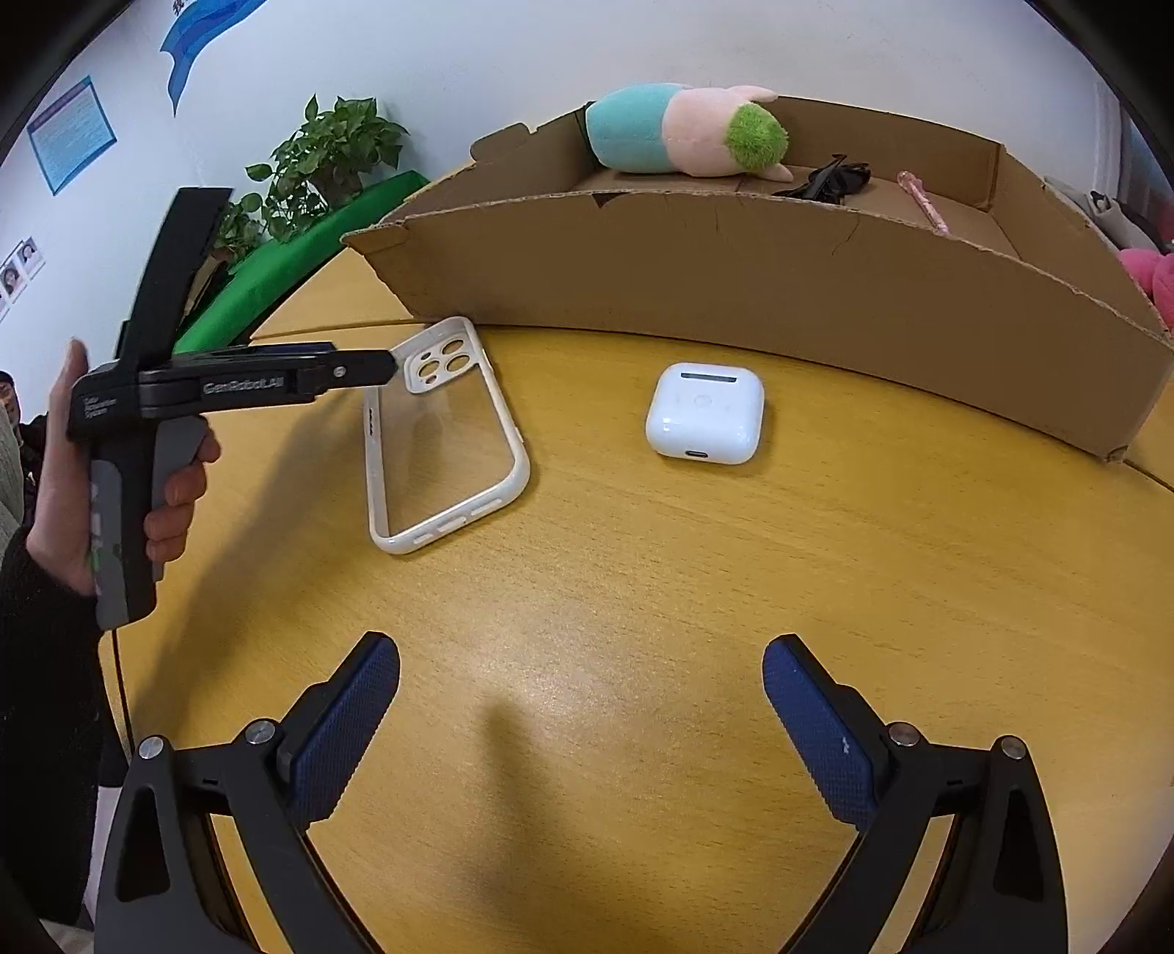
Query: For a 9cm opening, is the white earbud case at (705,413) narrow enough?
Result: yes
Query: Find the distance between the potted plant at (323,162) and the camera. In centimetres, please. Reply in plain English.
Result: Estimated at 75.2cm.
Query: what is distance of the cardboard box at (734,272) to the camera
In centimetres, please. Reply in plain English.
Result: Approximately 15.0cm.
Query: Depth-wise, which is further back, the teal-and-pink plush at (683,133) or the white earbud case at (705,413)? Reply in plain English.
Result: The teal-and-pink plush, it's more distant.
